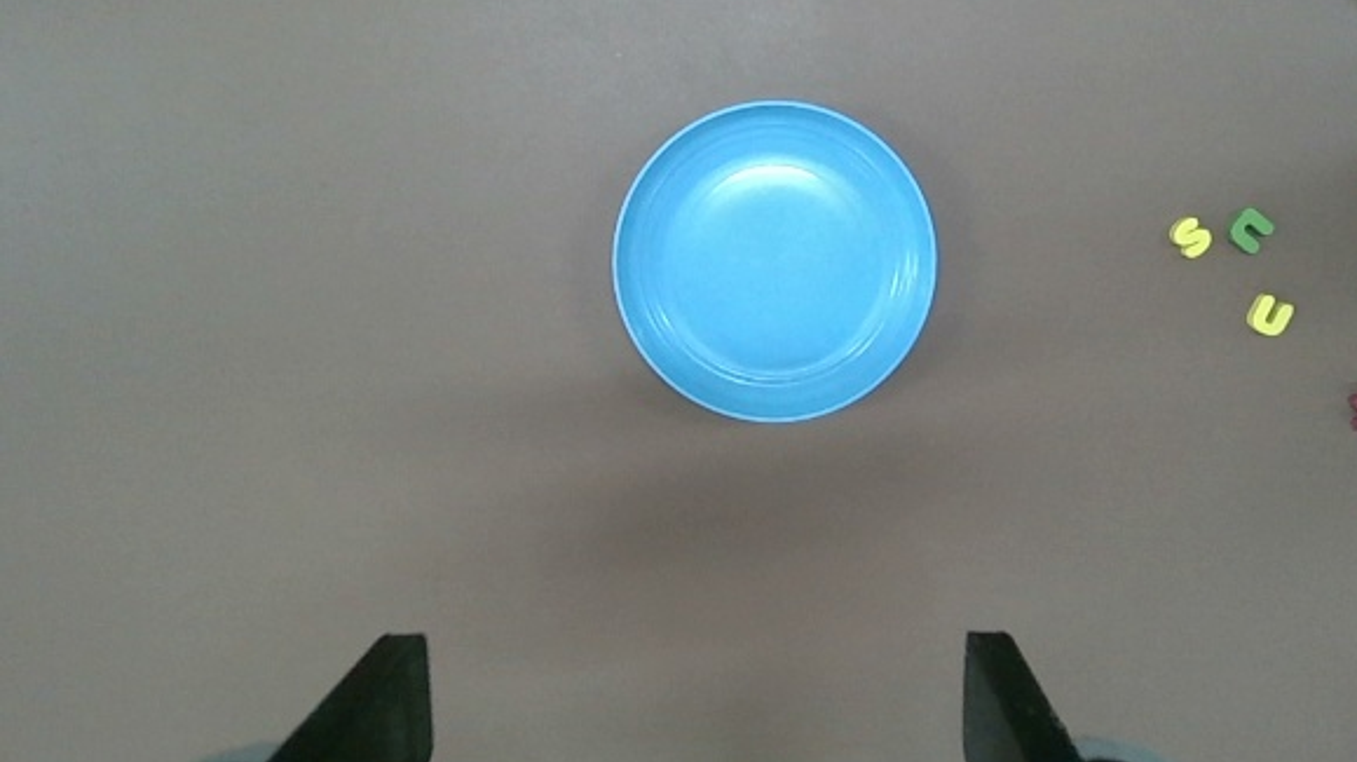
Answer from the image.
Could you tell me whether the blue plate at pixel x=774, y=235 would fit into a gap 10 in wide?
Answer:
yes
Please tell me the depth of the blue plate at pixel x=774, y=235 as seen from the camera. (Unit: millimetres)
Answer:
I'd estimate 569 mm.
